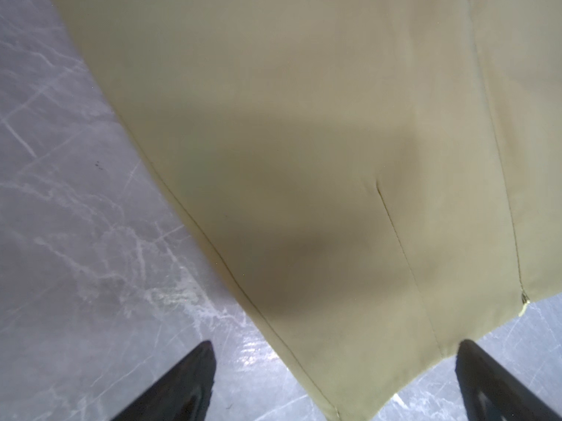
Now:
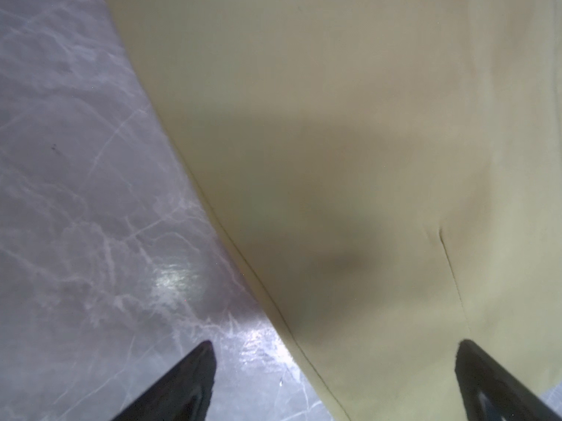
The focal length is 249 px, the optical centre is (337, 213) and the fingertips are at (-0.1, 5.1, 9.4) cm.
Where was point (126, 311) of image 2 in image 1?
[154, 303]
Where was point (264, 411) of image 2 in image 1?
[273, 393]
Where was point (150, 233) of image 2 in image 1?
[176, 235]
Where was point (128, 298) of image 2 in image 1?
[156, 292]
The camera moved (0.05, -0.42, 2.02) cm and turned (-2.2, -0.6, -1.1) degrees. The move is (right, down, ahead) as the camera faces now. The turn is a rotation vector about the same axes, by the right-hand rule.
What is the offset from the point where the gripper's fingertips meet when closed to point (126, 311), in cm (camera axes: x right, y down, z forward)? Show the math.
In image 1: (154, 303)
Lens distortion: small
Corrected for the turn = (154, 303) rotated by (2.2, 0.6, 1.1) degrees = (159, 288)
Disparity in x = 159 - 126 = 33 px
Pixels from centre = 159 - 337 = -178 px
Depth = (focal length * move right - pixels from centre * move ahead) / disparity = (249 * 0.05 - (-178) * 2.02) / 33 = (12.45 - (-359.56)) / 33 = 372.01 / 33 = 11.3 cm
Right of the camera: about -9.6 cm
Down from the camera: about 4.2 cm
Offset = (right, down, depth) - fingertips = (-9.6, 4.2, 11.3) - (-0.1, 5.1, 9.4) = (-9.5, -0.9, 1.9) cm
Between the fingers? no
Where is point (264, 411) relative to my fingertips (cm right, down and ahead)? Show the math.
In image 1: (273, 393)
Lens distortion: small
Corrected for the turn = (273, 393) rotated by (2.2, 0.6, 1.1) degrees = (274, 377)
Disparity in y = 377 - 411 = -34 px
Pixels from centre = 377 - 213 = 164 px
Depth = (focal length * move down - pixels from centre * move ahead) / disparity = (249 * (-0.42) - 164 * 2.02) / (-34) = (-104.58 - 331.28) / (-34) = -435.86 / (-34) = 12.8 cm
Right of the camera: about -3.7 cm
Down from the camera: about 9.5 cm
Offset = (right, down, depth) - fingertips = (-3.7, 9.5, 12.8) - (-0.1, 5.1, 9.4) = (-3.6, 4.4, 3.4) cm
Between the fingers? no
